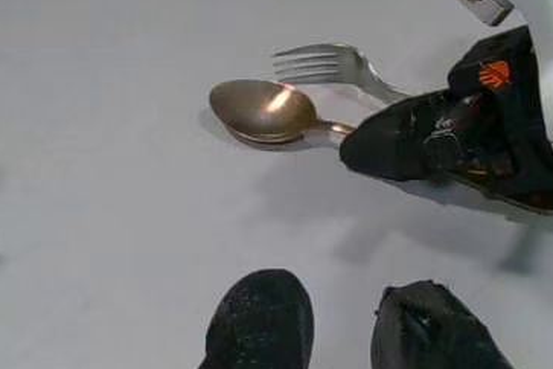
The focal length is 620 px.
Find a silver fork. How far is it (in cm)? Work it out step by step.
Location: (334, 61)
Edges: (339, 83), (347, 44)
Apparent size = √((347 - 339)² + (83 - 44)²) = 40 px
True size ≈ 2.1 cm
Distance = focal length × true size / apparent size = 620 × 2.1 / 40 = 32.5 cm
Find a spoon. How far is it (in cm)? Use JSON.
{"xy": [262, 112], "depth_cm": 32.7}
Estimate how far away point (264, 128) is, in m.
0.324
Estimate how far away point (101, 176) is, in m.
0.315
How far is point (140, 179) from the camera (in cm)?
31.1
